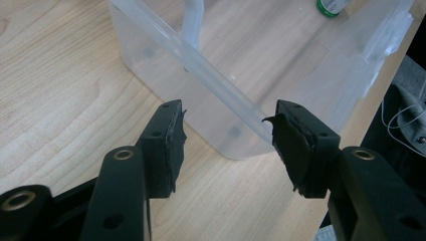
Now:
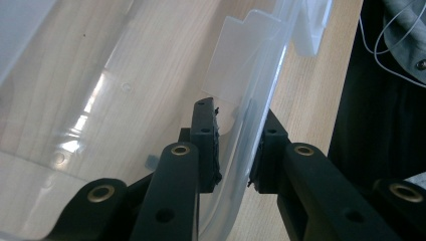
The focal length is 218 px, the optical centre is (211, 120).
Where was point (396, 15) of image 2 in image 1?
[409, 106]
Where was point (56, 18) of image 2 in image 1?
[203, 22]
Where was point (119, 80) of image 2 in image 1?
[228, 71]
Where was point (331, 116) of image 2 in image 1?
hidden
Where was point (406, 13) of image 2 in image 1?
[417, 106]
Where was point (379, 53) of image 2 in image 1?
[391, 128]
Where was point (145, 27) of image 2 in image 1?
[252, 47]
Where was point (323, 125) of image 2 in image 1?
hidden
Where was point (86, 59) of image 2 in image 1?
[213, 51]
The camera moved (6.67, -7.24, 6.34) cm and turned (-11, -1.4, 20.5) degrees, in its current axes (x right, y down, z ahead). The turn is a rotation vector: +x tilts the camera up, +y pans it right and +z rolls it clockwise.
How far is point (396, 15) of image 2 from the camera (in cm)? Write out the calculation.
Match in image 1: (409, 106)
Lens distortion: small
Without the rotation = (409, 106) rotated by (11, 1.4, -20.5) degrees = (405, -14)
Shift in y = -14 - 15 = -29 px
Pixels from centre = -14 - 120 = -134 px
Depth = (focal length * move down - pixels from centre * move ahead) / shift = (218 * (-7.24) - (-134) * 6.34) / (-29) = (-1578.32 - (-849.56)) / (-29) = -728.76 / (-29) = 25.1 cm
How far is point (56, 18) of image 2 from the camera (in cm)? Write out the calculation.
Match in image 1: (203, 22)
Lens distortion: small
Without the rotation = (203, 22) rotated by (11, 1.4, -20.5) degrees = (162, -23)
Shift in x = 162 - 56 = 106 px
Pixels from centre = 162 - 211 = -49 px
Depth = (focal length * move right - pixels from centre * move ahead) / shift = (218 * 6.67 - (-49) * 6.34) / 106 = (1454.06 - (-310.66)) / 106 = 1764.72 / 106 = 16.6 cm
